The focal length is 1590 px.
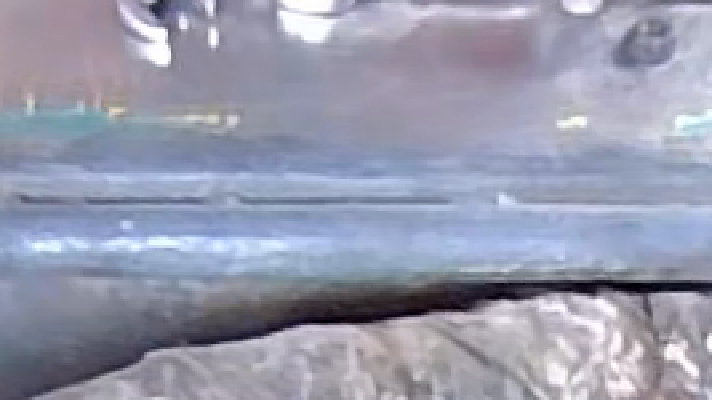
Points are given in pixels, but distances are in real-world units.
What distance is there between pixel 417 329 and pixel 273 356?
0.106 feet

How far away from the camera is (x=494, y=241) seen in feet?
1.188

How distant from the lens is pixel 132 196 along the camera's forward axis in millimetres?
368

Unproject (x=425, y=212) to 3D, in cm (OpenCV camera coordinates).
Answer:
(1.6, 0.3, 36.4)

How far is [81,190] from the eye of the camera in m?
0.370

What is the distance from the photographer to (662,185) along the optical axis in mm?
367

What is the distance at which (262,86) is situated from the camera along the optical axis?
1.279 feet

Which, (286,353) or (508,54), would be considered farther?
(508,54)

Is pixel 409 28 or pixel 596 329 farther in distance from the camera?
pixel 409 28

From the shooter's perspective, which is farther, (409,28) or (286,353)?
(409,28)

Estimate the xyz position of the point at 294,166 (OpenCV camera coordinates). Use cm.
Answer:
(-1.4, -0.8, 37.2)

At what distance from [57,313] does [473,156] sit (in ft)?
0.377

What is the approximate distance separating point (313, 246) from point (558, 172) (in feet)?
0.195

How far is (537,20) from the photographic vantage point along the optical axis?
1.351 feet

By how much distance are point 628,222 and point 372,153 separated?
6.1 cm

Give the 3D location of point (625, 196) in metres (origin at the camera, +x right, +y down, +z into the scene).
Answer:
(0.062, -0.001, 0.366)

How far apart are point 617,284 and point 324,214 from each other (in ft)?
0.225

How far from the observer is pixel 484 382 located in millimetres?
336

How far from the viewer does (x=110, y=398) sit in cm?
33.7

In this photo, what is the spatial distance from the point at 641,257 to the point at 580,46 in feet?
0.223

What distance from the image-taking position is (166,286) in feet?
1.304
